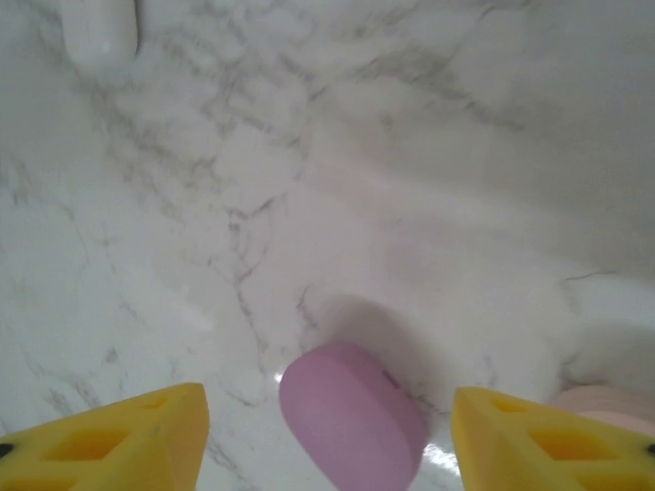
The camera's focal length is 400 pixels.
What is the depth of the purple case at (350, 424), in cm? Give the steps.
Actual size: about 4.3 cm
Opposite edges: (312, 459), (397, 383)
Size in pixels = sqrt((397 - 312)^2 + (459 - 383)^2) = 114 px
Depth = focal length * actual size / size in pixels = 400 * 4.3 / 114 = 15.1 cm
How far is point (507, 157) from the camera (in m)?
0.131
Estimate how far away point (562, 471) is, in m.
0.057
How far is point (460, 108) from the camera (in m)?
0.136
